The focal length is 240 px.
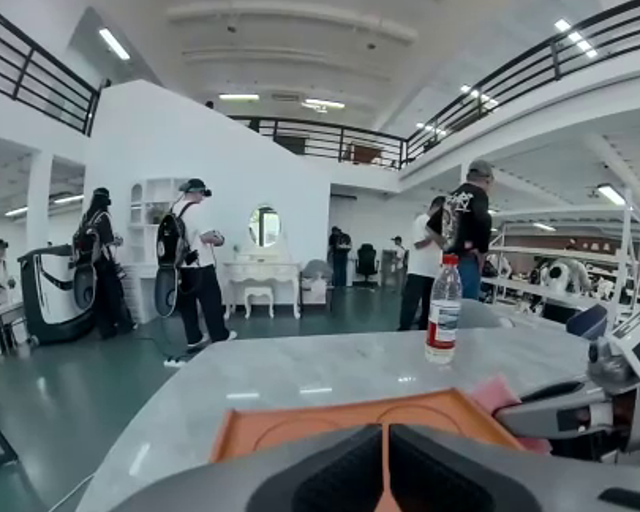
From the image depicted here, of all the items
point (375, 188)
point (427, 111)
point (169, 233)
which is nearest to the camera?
point (169, 233)

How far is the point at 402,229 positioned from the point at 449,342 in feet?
19.987

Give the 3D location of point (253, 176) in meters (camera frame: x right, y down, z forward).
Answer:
(-0.971, -1.159, 3.583)

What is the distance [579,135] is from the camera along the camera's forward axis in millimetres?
1473

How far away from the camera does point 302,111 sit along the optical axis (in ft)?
24.751

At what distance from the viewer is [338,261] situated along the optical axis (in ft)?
19.278

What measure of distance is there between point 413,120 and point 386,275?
5.201 m

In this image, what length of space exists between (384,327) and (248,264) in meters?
1.970

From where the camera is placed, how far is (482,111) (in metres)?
3.103

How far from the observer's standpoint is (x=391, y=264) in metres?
6.040

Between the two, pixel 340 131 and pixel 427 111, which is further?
pixel 427 111

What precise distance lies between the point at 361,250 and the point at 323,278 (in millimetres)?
2882

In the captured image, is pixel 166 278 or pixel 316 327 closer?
pixel 166 278

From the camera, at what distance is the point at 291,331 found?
109.15 inches

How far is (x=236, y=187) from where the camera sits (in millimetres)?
3542

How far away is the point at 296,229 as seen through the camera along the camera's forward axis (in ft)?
12.120

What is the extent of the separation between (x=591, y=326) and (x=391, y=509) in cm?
137.1

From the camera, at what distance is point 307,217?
3722 millimetres

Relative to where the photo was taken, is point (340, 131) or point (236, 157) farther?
point (340, 131)

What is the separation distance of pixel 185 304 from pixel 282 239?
5.588 feet

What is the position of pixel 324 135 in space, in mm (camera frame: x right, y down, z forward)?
(22, -2784, 5508)

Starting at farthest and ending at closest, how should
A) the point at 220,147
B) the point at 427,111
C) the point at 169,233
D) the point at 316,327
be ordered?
the point at 427,111 → the point at 220,147 → the point at 316,327 → the point at 169,233

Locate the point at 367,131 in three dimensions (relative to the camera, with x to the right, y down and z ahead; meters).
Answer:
(0.955, -2.862, 5.310)
